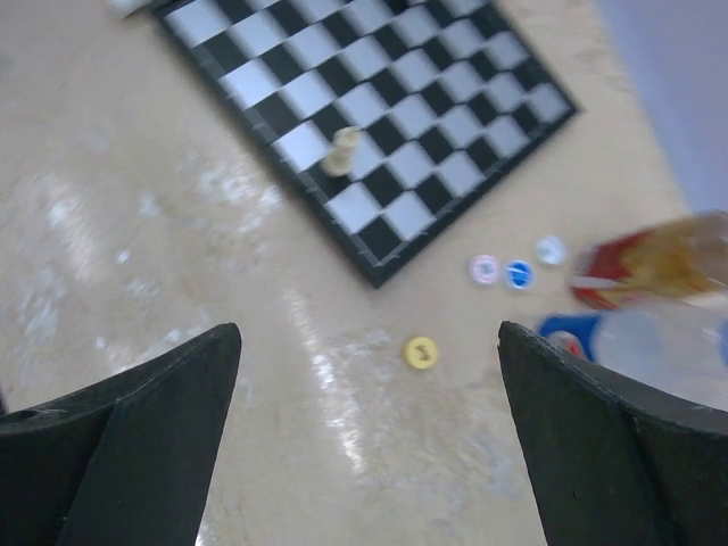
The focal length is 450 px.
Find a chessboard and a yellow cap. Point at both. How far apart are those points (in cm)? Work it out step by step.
Chessboard: at (446, 91), depth ≈ 44.6 cm
Yellow cap: at (421, 349), depth ≈ 40.4 cm
Offset in the image plane ≈ 25.3 cm
Depth offset = 44.6 − 40.4 = 4.2 cm
Distance = √(offset in the image plane² + depth offset²) = √(25.3² + 4.2²) = 25.6 cm
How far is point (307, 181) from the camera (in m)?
0.39
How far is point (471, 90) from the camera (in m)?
0.46
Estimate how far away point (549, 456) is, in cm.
10.7
